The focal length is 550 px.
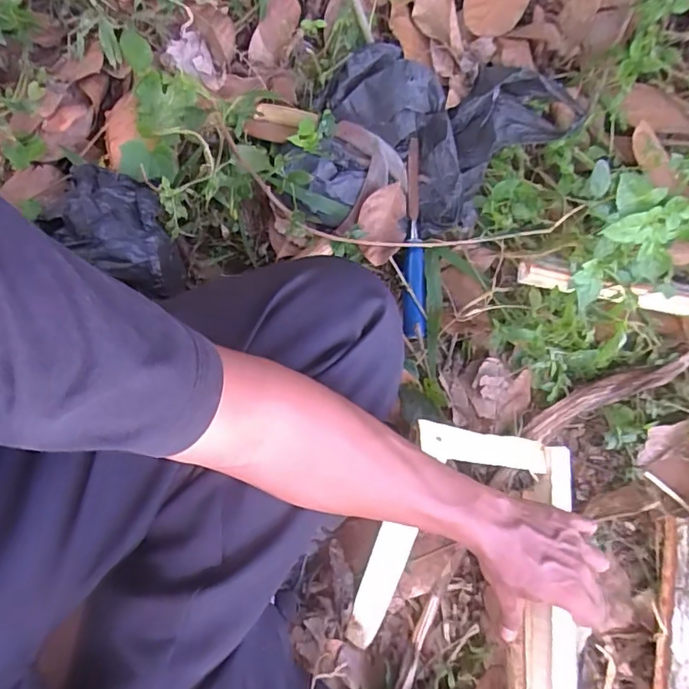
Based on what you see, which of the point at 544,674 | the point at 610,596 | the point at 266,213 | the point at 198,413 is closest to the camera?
the point at 198,413

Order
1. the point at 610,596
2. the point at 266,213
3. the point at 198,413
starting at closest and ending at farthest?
the point at 198,413, the point at 610,596, the point at 266,213

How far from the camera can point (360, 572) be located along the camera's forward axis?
1.700 feet

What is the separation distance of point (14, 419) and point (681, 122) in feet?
2.354

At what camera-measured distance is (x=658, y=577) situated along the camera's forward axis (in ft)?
1.780

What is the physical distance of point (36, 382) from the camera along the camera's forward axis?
225mm

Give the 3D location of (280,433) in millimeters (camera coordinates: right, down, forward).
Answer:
(-38, 53, 325)

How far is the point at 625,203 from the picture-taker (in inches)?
15.84

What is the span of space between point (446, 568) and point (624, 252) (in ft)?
1.129

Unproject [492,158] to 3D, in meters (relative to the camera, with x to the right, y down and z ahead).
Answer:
(0.160, -0.202, 0.592)

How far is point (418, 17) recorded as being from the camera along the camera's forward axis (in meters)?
0.638

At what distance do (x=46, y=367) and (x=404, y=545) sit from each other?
1.246ft

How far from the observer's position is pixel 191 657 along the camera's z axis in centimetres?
40.3

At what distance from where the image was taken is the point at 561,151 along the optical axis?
23.95 inches

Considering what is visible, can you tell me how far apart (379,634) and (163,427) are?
14.42 inches

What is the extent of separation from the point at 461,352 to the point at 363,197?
0.653 ft

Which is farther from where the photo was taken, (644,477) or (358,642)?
(644,477)

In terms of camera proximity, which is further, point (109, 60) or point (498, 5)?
point (498, 5)

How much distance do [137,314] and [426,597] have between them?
0.407 meters

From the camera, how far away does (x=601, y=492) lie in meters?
0.575

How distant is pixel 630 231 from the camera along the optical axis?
0.409 metres

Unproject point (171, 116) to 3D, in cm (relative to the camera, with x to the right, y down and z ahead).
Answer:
(-16.3, -21.5, 51.6)
